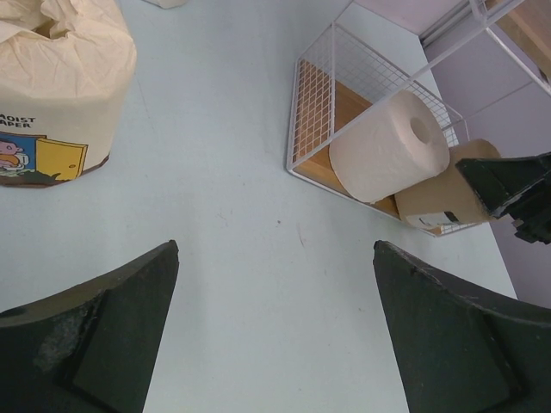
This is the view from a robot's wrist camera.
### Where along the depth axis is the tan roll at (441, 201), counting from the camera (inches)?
16.5 inches.

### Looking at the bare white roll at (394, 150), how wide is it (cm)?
9.9 centimeters.

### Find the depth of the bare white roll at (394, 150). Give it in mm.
369 millimeters.

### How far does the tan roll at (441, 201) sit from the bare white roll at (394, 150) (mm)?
107 millimeters.

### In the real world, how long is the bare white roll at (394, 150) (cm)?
14.2 centimeters.

